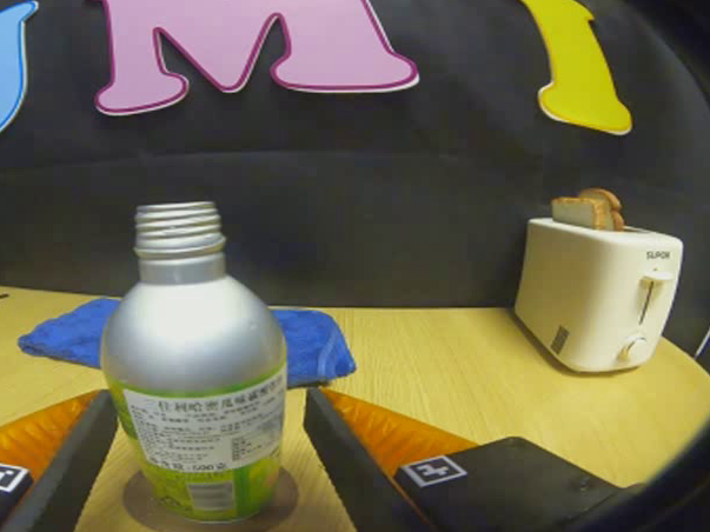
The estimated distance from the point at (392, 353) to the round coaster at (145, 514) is 26.6 cm.
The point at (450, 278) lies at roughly 50.1 cm from the camera.
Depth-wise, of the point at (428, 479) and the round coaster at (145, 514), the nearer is the point at (428, 479).
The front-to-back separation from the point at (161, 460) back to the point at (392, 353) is 24.0 cm.
